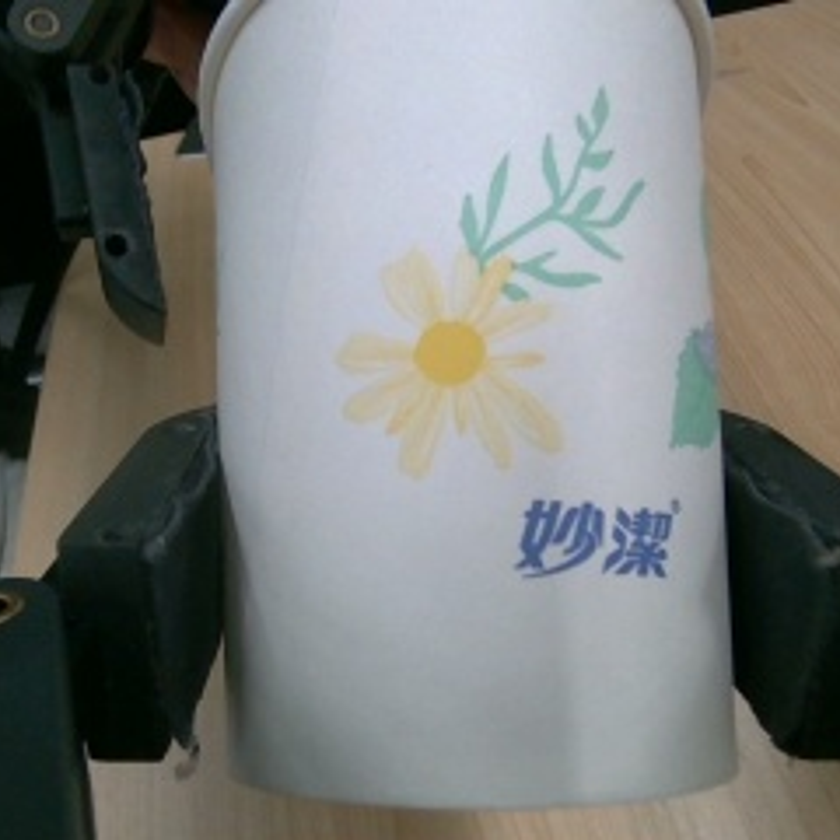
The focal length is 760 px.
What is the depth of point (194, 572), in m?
0.077
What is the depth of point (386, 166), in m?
0.075
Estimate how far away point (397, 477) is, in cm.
7.3
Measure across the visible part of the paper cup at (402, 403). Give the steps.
Actual size: about 5.3 cm
Endpoints: (221, 410), (711, 393)
Size in pixels = sqrt((711 - 221)^2 + (410 - 393)^2) = 490 px
